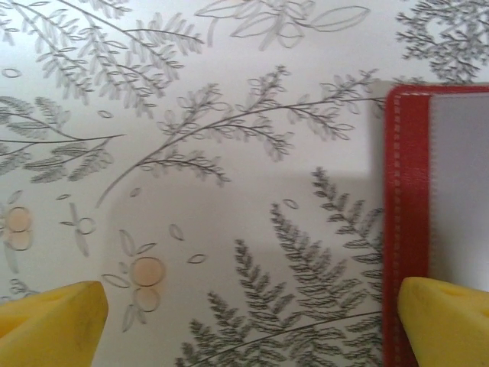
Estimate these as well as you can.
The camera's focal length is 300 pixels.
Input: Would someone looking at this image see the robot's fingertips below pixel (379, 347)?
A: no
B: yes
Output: A
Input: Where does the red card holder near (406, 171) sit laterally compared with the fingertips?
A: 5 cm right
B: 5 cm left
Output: A
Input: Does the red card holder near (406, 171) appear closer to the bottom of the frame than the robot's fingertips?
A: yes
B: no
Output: B
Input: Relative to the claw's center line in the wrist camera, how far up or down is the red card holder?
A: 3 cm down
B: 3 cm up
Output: B
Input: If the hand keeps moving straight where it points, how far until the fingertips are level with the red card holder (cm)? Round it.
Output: 2 cm.
